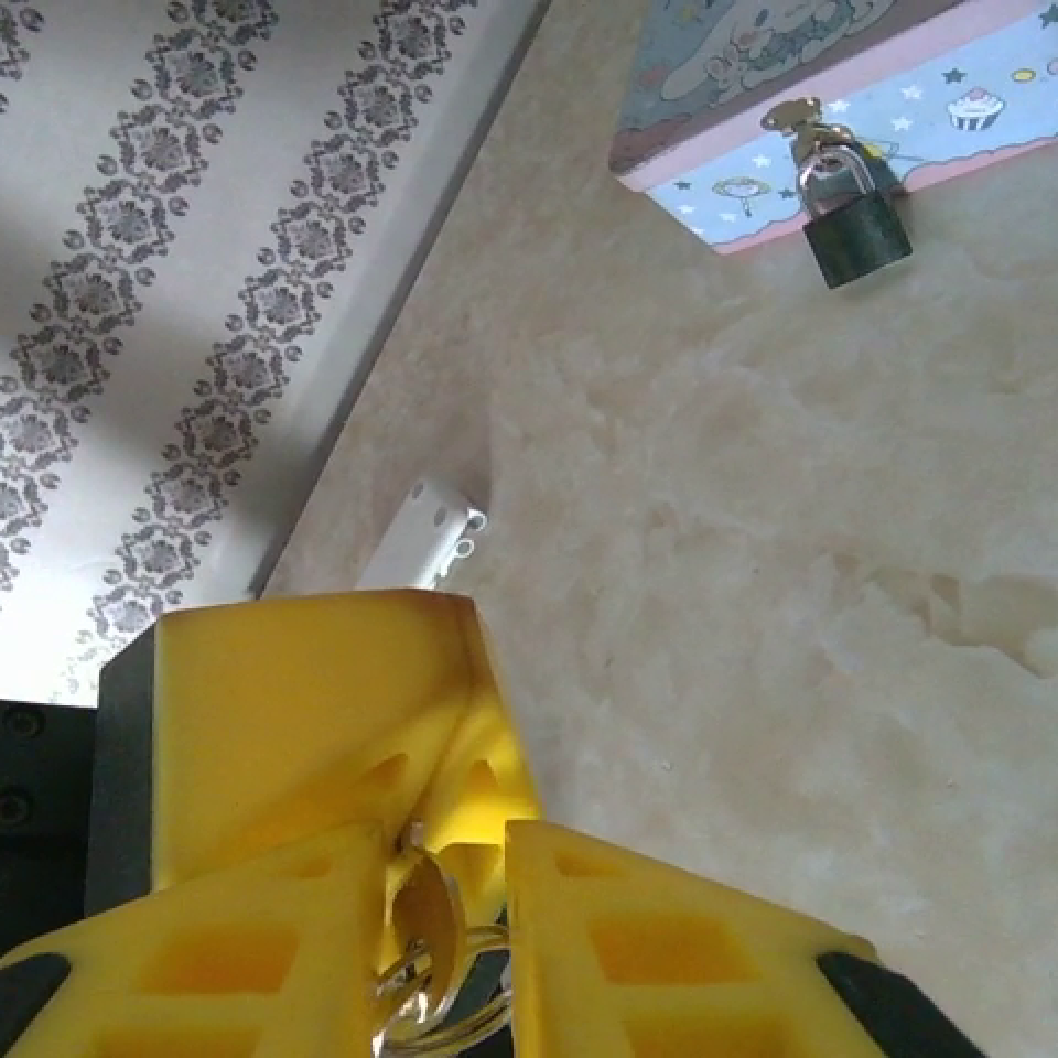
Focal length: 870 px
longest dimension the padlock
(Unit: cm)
~5.0 centimetres
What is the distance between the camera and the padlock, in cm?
~32.7 centimetres
